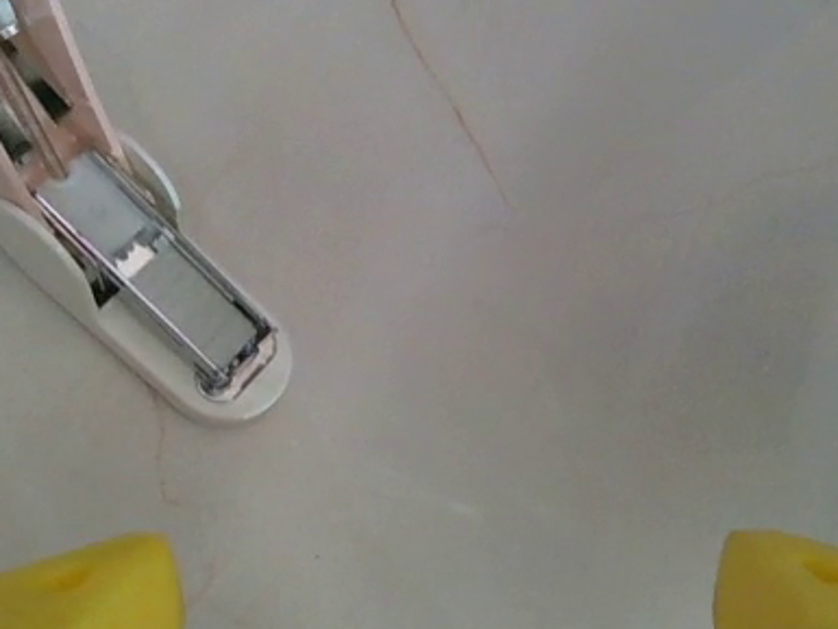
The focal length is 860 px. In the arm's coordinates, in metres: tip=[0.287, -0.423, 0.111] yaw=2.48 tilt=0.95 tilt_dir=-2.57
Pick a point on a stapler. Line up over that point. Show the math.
Stapler: pixel (66, 203)
Spot straight below the gripper: (258, 609)
Error right in the picture: about -0.048 m
Error up in the picture: about 0.068 m
Picture right, in the arm's axes = (cos(yaw), sin(yaw)) = (cos(2.48), sin(2.48)) = (-0.789, 0.614)
Picture up, in the arm's axes = (-sin(yaw), cos(yaw)) = (-0.614, -0.789)
Move = error right * picture right + error up * picture up = -0.048 * (-0.789, 0.614) + 0.068 * (-0.614, -0.789) = (-0.004, -0.083) m
Target = tip + move = (0.287, -0.423) + (-0.004, -0.083) = (0.283, -0.506) m
Distance to move = sqrt((-0.004)^2 + (-0.083)^2) = 0.083 m
Already lined up (within 0.02 m)? 0.083 >= 0.02, so no
